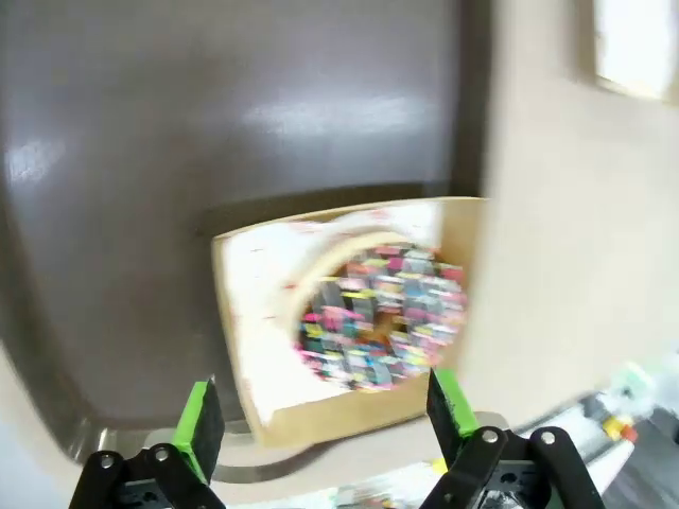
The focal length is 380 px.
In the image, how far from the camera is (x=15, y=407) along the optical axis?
205 mm

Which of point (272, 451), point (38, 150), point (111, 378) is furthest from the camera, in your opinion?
point (272, 451)

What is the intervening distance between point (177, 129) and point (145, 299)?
9.7cm

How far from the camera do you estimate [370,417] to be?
0.24m

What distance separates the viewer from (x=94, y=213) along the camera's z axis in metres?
0.18

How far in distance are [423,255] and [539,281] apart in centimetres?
14.7

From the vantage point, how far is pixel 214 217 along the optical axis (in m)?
0.20

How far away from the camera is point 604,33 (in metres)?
0.20

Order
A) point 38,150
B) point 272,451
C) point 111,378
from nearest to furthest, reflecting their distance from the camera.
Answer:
1. point 38,150
2. point 111,378
3. point 272,451

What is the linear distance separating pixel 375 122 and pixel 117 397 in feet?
0.78

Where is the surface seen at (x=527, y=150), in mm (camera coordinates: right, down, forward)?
(131, -76, 229)

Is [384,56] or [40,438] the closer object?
[384,56]

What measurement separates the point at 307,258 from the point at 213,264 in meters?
0.06

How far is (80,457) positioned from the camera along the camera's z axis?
20.9 cm

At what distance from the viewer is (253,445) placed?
25.5 centimetres

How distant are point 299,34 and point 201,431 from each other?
17.6cm

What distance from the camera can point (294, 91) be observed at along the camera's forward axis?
0.18 metres

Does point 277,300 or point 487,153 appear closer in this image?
point 277,300

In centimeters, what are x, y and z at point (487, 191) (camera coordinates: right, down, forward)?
(10.1, -4.6, 23.5)

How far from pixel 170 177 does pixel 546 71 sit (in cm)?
24.3

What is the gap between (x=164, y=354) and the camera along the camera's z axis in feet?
0.72

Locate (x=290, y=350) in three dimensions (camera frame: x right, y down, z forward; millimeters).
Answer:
(-23, 48, 203)
